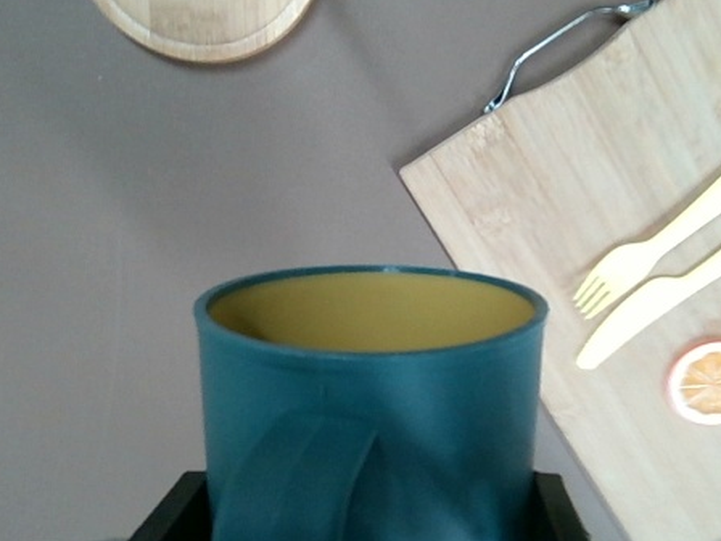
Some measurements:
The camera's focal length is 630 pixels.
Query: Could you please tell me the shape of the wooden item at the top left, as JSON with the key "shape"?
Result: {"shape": "round"}
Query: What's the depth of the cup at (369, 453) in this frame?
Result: 4.2 inches
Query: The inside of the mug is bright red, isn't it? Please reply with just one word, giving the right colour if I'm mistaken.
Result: Yellow
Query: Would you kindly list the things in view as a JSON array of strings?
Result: ["teal mug", "wooden cutting board with a metal handle", "round wooden item", "pale yellow fork", "pale yellow knife", "citrus slice", "black gripper fingers"]
